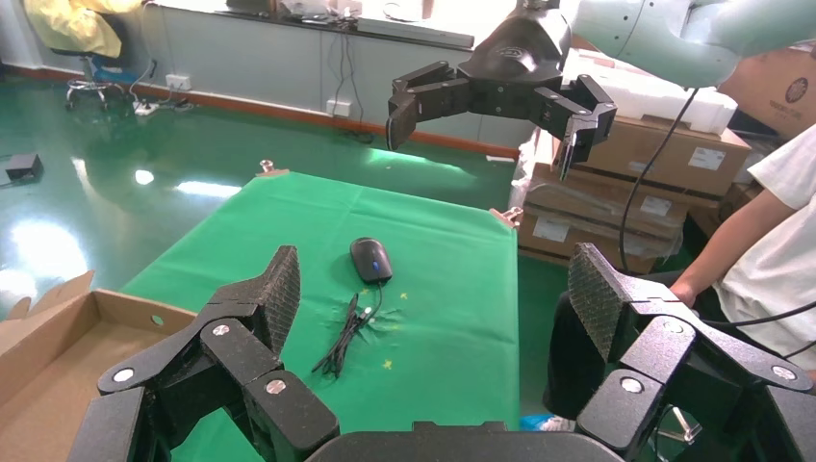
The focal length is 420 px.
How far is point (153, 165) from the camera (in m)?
2.48
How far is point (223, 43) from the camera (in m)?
3.01
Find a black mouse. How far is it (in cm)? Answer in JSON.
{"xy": [371, 259], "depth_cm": 68.9}
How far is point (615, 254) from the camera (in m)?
1.85
